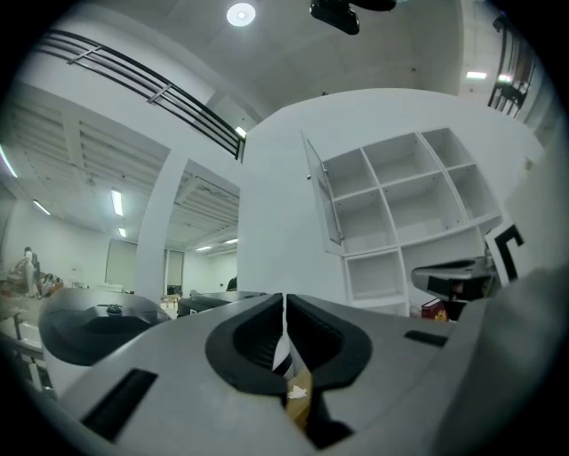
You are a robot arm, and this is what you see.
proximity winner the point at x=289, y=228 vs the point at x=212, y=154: The point at x=289, y=228
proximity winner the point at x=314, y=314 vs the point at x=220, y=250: The point at x=314, y=314
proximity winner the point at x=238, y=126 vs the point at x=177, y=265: The point at x=238, y=126
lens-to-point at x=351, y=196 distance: 0.71 m
